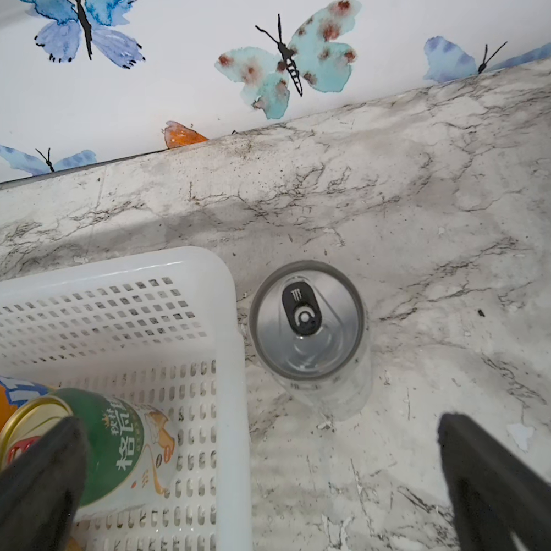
From the jaws, how far left or right is the silver can at (306, 325)? Roughly is fine.
2 centimeters right
How much approach distance remains between the fingertips and the silver can at (306, 325)? Roughly is fine.
7 centimeters
